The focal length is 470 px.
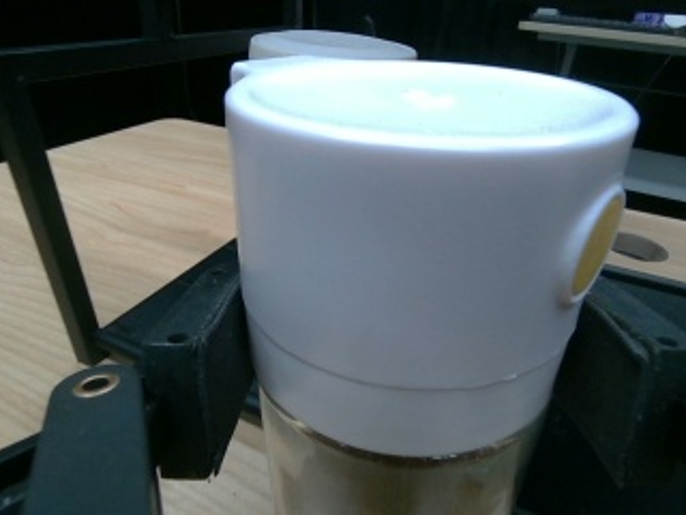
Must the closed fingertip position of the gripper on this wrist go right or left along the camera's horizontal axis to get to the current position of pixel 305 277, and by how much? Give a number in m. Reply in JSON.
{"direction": "left", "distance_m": 0.016}

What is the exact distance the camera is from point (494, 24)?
1725 millimetres

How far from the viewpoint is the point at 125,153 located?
0.486m

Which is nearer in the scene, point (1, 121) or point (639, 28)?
point (1, 121)

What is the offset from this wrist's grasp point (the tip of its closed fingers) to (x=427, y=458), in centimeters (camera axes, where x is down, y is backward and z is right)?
(2.0, 5.1, -0.1)

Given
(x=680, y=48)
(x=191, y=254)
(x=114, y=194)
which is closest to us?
(x=191, y=254)

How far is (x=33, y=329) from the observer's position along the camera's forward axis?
24.6 cm

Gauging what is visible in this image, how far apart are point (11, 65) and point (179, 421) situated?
155 millimetres

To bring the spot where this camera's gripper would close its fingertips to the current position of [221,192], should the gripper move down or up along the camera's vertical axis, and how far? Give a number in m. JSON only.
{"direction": "up", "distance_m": 0.064}

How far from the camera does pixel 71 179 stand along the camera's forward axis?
422 millimetres

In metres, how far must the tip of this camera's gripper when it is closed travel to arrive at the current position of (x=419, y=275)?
0.066

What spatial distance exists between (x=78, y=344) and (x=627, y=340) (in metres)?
0.224

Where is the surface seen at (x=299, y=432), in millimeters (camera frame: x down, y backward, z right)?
(25, -67, -6)

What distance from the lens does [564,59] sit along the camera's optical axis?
1.464 meters

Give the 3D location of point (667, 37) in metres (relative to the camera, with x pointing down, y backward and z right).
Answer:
(-0.549, -1.128, 0.811)

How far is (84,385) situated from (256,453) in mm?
137

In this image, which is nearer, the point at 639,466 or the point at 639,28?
the point at 639,466

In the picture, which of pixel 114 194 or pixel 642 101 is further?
pixel 642 101

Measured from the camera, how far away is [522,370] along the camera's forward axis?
2.20 inches

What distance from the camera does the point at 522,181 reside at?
1.65 inches

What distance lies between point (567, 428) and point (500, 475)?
147 mm

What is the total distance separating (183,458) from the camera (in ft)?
0.232

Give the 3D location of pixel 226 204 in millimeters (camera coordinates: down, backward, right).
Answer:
(-44, -391, -97)

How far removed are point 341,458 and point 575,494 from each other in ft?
0.472

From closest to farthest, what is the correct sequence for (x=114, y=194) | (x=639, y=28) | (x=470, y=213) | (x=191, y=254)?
(x=470, y=213), (x=191, y=254), (x=114, y=194), (x=639, y=28)

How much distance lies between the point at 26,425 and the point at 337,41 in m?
0.195

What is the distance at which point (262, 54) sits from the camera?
0.471 ft
